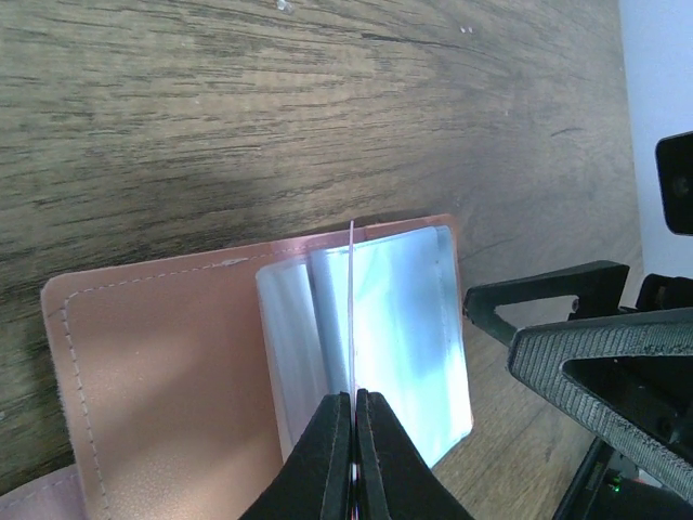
Input: does point (559, 204) sit closer to the lens than point (156, 345) does
Output: no
Input: Can you tell me whether point (269, 67) or point (653, 119) is closer to the camera?
Output: point (269, 67)
Input: whats closer to the camera point (674, 428) or point (46, 496)
Output: point (46, 496)
Input: Give me the depth of point (636, 426).
Output: 12.5cm
